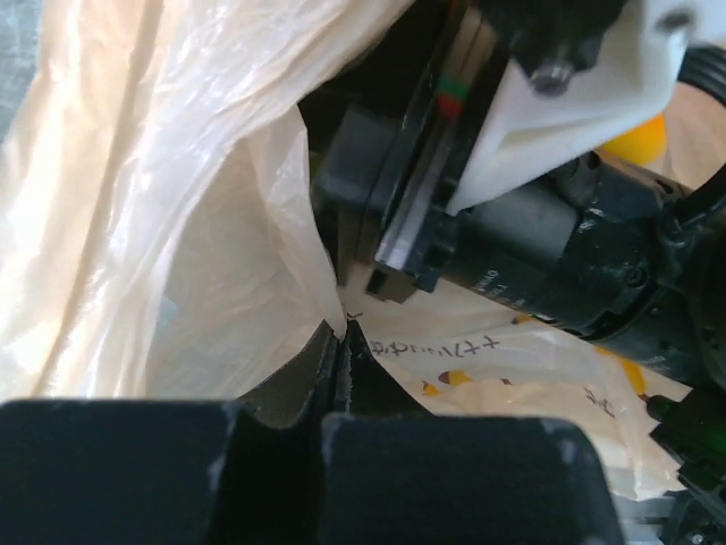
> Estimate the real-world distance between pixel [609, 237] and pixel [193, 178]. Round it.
6 inches
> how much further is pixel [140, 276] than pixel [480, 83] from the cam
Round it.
3 inches
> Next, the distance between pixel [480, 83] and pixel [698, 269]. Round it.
3 inches
